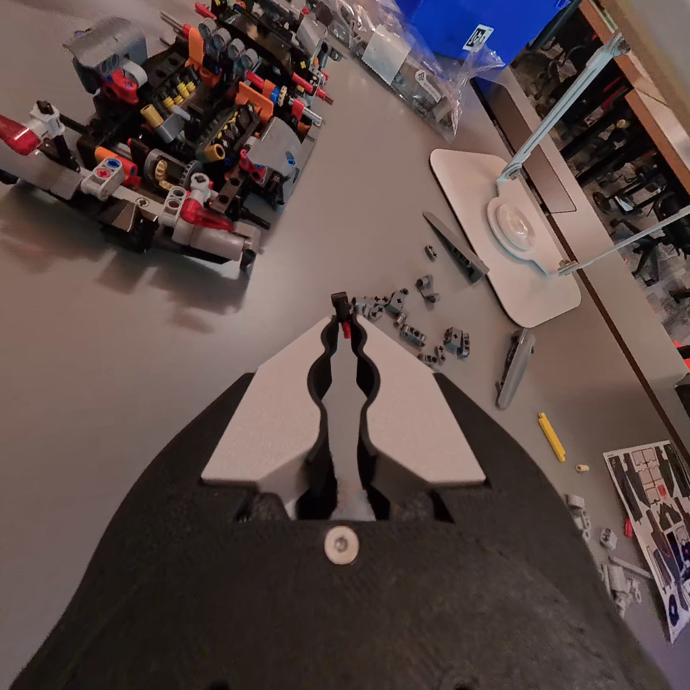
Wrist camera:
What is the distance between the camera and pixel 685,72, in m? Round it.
~0.19 m
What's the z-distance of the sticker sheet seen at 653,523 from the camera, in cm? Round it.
~29 cm
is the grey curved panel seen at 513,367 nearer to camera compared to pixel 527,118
Yes
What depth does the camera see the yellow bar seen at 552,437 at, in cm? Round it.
~26 cm
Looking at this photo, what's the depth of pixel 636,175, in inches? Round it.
~126 in
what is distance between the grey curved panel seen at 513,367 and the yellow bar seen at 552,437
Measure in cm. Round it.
~7 cm
